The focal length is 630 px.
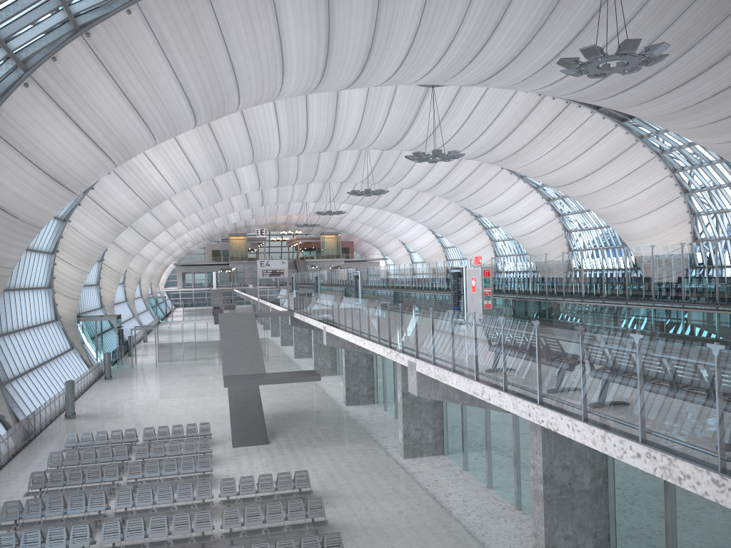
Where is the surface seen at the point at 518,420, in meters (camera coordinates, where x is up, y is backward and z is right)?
(-4.12, -17.79, 4.30)

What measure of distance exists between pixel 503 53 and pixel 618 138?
21.5 m

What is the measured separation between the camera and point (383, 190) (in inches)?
2297

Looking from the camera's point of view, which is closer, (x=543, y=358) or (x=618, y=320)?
(x=543, y=358)

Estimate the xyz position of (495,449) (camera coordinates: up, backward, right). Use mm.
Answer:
(-5361, -19285, 3969)

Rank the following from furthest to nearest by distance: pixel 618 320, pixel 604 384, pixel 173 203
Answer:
pixel 173 203 → pixel 618 320 → pixel 604 384

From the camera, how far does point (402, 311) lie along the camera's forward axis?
1344cm

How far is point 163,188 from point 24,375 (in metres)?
16.6

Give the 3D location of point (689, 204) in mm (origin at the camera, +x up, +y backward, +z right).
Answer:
(5611, -51034, 26098)

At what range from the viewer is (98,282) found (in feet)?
196

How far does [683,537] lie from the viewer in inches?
459

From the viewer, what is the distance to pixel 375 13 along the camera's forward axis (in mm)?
25755

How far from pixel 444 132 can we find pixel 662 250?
115 ft

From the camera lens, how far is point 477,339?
973cm

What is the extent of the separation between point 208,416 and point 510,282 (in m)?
16.8

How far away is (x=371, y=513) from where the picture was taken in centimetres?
1771

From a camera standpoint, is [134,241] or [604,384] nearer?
[604,384]

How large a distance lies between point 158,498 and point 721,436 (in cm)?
1672

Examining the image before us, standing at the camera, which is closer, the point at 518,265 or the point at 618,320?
the point at 618,320

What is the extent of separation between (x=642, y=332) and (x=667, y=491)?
10.3ft

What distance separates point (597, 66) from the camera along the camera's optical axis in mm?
23975

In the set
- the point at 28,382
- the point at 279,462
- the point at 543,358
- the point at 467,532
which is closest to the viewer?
the point at 543,358

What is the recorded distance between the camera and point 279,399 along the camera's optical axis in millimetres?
34421
